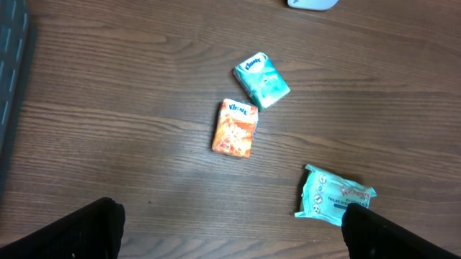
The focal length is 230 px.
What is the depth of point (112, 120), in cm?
31.2
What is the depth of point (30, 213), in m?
0.279
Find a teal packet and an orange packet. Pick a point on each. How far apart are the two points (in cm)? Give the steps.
Teal packet: pixel (330, 191), depth ≈ 34.4 cm
Orange packet: pixel (238, 121), depth ≈ 31.9 cm
Gap across the image ≈ 17.1 cm
Depth gap = 34.4 - 31.9 = 2.5 cm
Distance = √(gap across the image² + depth gap²) = √(17.1² + 2.5²) = 17.3 cm
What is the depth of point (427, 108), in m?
0.440
